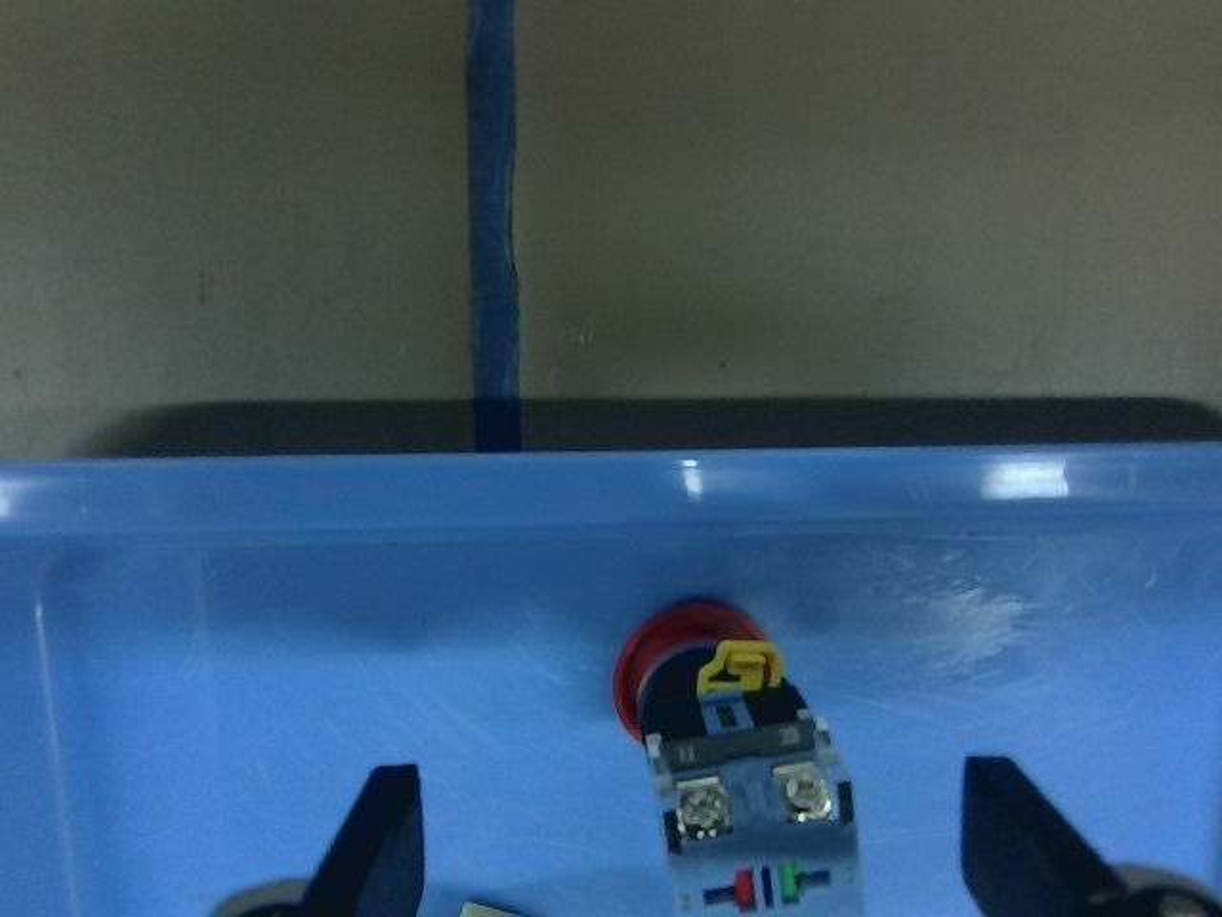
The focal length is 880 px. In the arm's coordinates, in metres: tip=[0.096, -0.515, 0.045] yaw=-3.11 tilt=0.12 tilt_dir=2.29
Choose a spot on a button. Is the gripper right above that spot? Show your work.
Button: pixel (686, 675)
Where the gripper would land: (684, 778)
Gap right in the image ~ 0.002 m
Gap up in the image ~ 0.016 m
Image right, in the arm's axes = (cos(yaw), sin(yaw)) = (cos(-3.11), sin(-3.11)) = (-1.000, -0.032)
Image up, in the arm's axes = (-sin(yaw), cos(yaw)) = (0.032, -1.000)
Move = gap right * image right + gap up * image up = 0.002 * (-1.000, -0.032) + 0.016 * (0.032, -1.000) = (-0.001, -0.016) m
Target = tip + move = (0.096, -0.515) + (-0.001, -0.016) = (0.095, -0.531) m
Distance to move = sqrt((-0.001)**2 + (-0.016)**2) = 0.016 m
Lined up (within 0.02 m)? 0.016 < 0.02, so yes
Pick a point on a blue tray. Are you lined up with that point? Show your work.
Blue tray: pixel (172, 633)
Where the gripper would land: (684, 778)
Gap right in the image ~ -0.108 m
Gap up in the image ~ 0.013 m
Image right, in the arm's axes = (cos(yaw), sin(yaw)) = (cos(-3.11), sin(-3.11)) = (-1.000, -0.032)
Image up, in the arm's axes = (-sin(yaw), cos(yaw)) = (0.032, -1.000)
Move = gap right * image right + gap up * image up = -0.108 * (-1.000, -0.032) + 0.013 * (0.032, -1.000) = (0.108, -0.010) m
Target = tip + move = (0.096, -0.515) + (0.108, -0.010) = (0.204, -0.525) m
Distance to move = sqrt(0.108**2 + (-0.010)**2) = 0.108 m
Lined up (within 0.02 m)? 0.108 >= 0.02, so no
